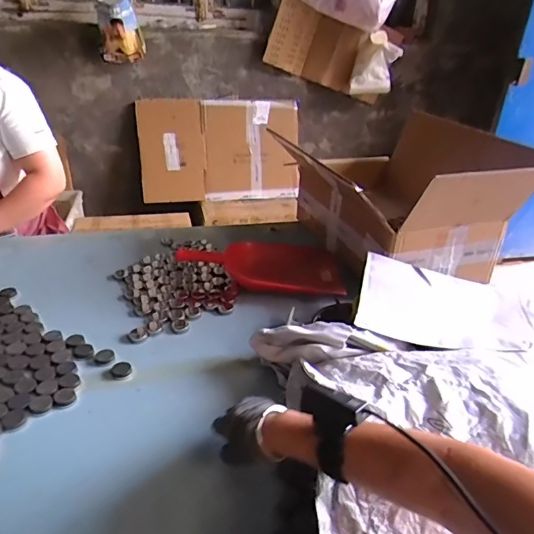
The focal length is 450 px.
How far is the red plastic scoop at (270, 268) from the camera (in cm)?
109.2
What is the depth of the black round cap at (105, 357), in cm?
82.0
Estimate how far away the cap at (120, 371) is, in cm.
79.8
